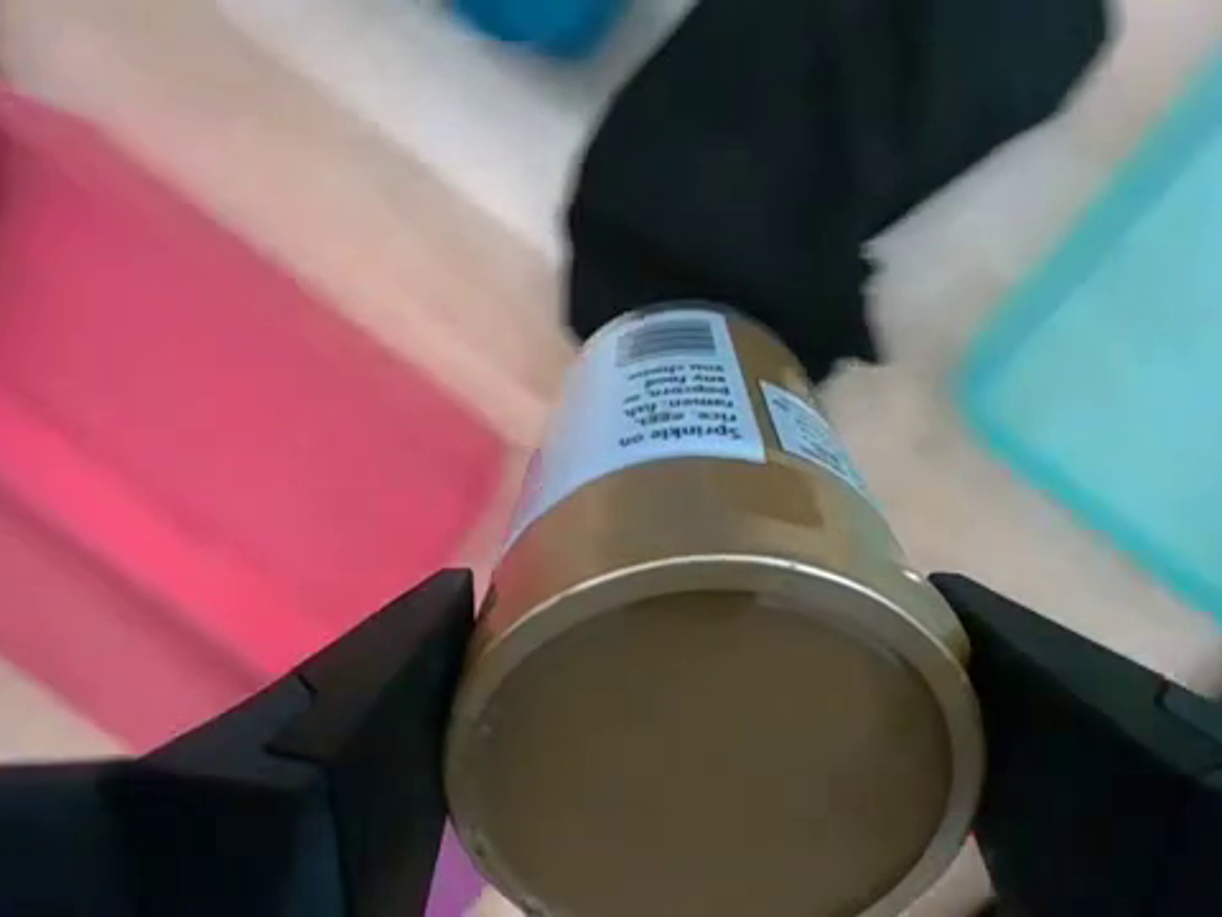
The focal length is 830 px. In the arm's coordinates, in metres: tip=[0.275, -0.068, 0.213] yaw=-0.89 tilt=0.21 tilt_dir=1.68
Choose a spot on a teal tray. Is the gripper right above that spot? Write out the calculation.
Teal tray: pixel (1197, 378)
Spot straight below the gripper: (707, 602)
Gap right in the image: about 0.161 m
Gap up in the image: about 0.002 m
Image right, in the arm's axes = (cos(yaw), sin(yaw)) = (cos(-0.89), sin(-0.89)) = (0.629, -0.777)
Image up, in the arm's axes = (-sin(yaw), cos(yaw)) = (0.777, 0.629)
Move = gap right * image right + gap up * image up = 0.161 * (0.629, -0.777) + 0.002 * (0.777, 0.629) = (0.103, -0.124) m
Goal = tip + move = (0.275, -0.068) + (0.103, -0.124) = (0.378, -0.192) m
Length of the move = sqrt(0.103^2 + (-0.124)^2) = 0.161 m
Lined up (within 0.02 m)? 0.161 >= 0.02, so no
